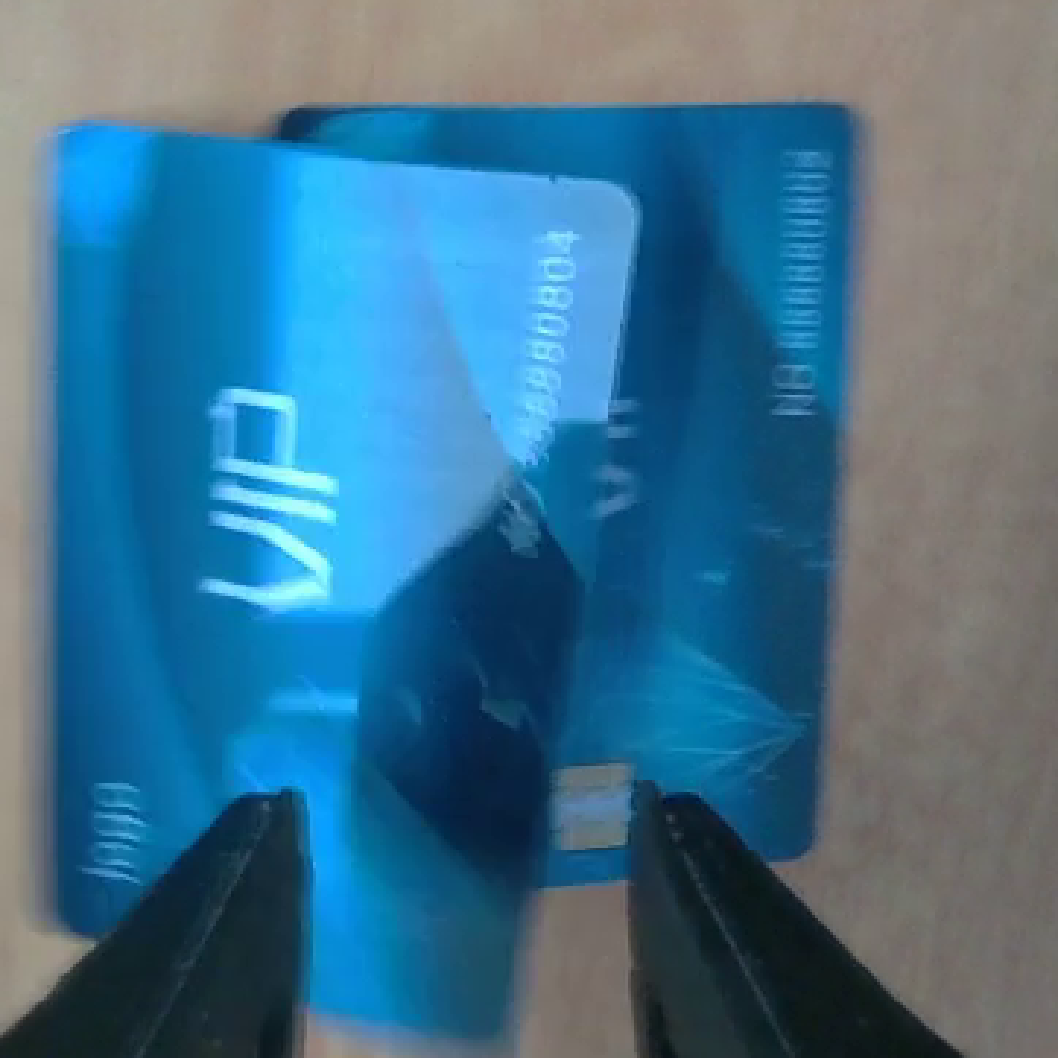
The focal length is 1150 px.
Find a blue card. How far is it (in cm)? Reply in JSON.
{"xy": [334, 366], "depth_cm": 11.2}
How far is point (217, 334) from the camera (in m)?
0.110
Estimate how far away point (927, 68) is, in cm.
11.3
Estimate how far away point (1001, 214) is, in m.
0.118
